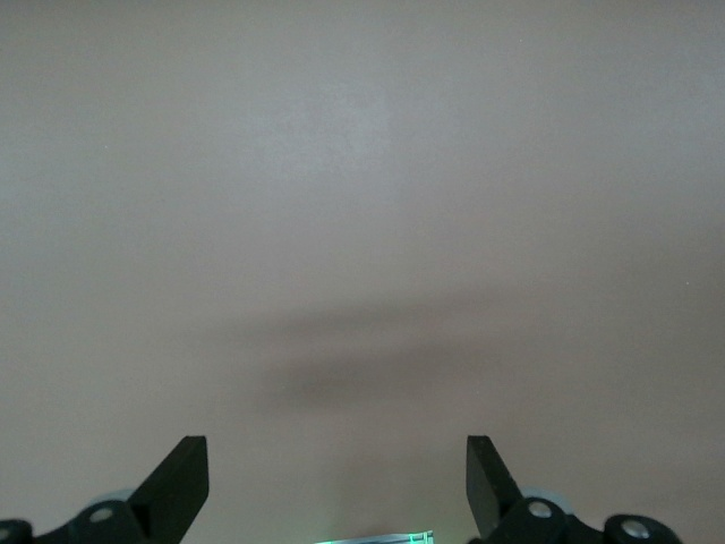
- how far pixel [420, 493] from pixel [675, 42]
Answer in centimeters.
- 74 centimeters
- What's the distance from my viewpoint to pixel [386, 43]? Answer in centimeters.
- 57 centimeters
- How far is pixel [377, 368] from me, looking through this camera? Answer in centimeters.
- 65 centimeters
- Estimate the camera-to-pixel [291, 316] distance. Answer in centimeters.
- 63 centimeters
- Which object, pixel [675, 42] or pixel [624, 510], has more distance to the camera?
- pixel [624, 510]
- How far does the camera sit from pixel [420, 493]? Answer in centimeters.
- 68 centimeters
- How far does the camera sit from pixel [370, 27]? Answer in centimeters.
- 57 centimeters
